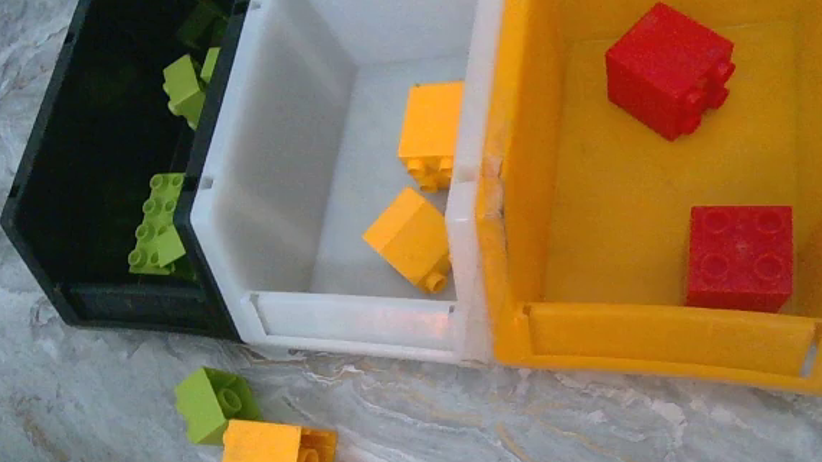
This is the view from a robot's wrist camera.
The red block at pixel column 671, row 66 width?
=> About 5.1 centimeters.
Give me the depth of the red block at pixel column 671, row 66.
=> About 22.3 centimeters.
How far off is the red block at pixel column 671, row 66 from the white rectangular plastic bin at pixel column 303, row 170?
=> About 17.4 centimeters.
